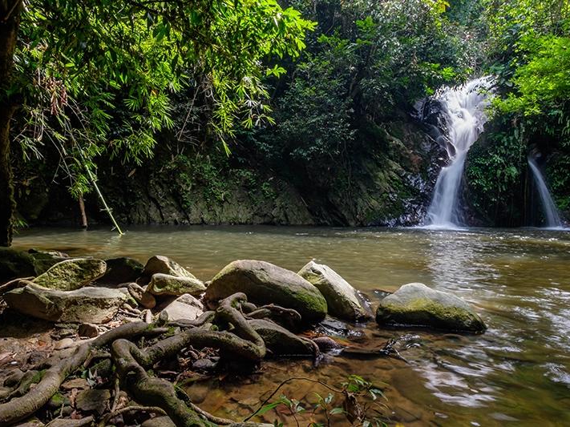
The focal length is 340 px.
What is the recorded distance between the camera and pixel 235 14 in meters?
3.64

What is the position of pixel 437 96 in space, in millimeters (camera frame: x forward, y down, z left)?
(19989, -6712, -8711)

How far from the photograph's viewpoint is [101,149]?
20.1 ft

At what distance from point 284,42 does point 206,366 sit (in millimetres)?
3385

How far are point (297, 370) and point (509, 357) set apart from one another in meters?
1.79

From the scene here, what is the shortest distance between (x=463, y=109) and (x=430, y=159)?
4818mm

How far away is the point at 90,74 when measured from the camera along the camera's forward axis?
13.2ft

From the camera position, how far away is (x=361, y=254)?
315 inches

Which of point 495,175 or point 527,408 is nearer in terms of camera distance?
point 527,408

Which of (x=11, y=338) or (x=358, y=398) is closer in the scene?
(x=358, y=398)

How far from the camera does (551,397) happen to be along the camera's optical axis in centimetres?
228

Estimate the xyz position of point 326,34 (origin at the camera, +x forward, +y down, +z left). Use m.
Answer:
(18.59, -9.61, -2.23)

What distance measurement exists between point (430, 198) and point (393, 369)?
16.1 meters

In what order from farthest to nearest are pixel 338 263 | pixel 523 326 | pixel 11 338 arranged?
pixel 338 263 > pixel 523 326 > pixel 11 338

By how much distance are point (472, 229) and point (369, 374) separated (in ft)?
47.5

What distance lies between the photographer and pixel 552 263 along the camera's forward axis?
7.05m

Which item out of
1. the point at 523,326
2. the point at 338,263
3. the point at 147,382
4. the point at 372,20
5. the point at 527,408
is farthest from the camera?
the point at 372,20

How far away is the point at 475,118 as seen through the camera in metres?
19.7

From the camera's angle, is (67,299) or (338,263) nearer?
(67,299)

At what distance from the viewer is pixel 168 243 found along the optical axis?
8888 mm

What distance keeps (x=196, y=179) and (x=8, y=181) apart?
39.8 feet

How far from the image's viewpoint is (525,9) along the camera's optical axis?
12.4m

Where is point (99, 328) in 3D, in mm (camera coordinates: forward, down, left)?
(2816, 948, 1534)
